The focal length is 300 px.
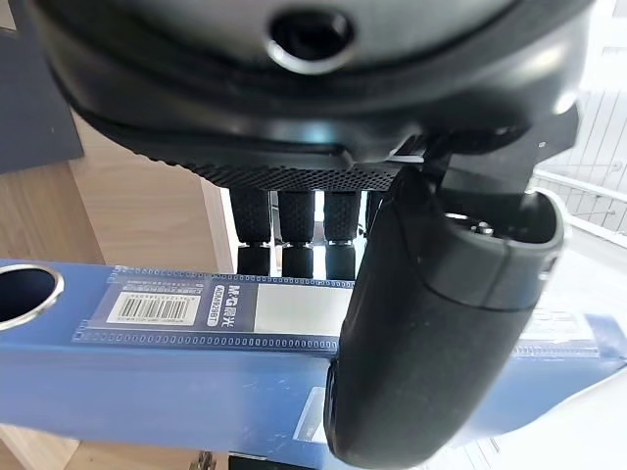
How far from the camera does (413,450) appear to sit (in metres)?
0.082

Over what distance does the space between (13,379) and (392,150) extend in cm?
16.2

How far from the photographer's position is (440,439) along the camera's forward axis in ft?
0.255

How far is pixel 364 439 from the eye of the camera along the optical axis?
8.3 centimetres

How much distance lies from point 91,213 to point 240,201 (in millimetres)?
674

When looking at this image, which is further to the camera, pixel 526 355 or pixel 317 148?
pixel 526 355

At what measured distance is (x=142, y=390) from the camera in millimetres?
119

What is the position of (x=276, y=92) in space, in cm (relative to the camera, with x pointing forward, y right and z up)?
(5.0, -0.8, 2.5)

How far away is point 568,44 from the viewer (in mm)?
41

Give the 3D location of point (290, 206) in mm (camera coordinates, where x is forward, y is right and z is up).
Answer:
(134, -17, 18)

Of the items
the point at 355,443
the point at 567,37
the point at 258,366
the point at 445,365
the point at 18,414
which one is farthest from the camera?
the point at 18,414

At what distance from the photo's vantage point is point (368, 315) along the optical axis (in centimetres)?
7.0

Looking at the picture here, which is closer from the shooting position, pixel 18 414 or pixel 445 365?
pixel 445 365

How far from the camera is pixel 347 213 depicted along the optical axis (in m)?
0.143

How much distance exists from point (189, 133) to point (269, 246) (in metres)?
0.096

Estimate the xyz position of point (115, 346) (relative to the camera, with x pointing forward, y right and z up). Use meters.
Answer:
(0.103, -0.073, -0.035)

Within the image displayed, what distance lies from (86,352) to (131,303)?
0.020 meters

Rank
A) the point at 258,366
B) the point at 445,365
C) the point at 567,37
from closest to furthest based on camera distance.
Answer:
the point at 567,37 < the point at 445,365 < the point at 258,366

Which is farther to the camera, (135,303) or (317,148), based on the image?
(135,303)

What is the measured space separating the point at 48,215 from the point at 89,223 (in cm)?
9.0

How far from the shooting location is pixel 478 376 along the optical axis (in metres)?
0.065

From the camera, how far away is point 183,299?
0.114 m

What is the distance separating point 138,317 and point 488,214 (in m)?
0.117
